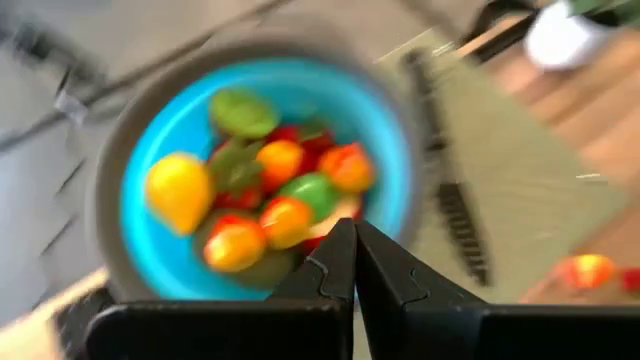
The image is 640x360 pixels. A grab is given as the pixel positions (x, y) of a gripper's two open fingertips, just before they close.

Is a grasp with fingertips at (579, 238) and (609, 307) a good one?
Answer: Yes

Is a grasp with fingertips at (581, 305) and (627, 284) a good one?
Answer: No

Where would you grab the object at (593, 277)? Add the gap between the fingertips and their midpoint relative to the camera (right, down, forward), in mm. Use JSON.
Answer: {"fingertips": [[571, 249], [605, 294]], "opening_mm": 55, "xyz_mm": [304, 101, 366]}

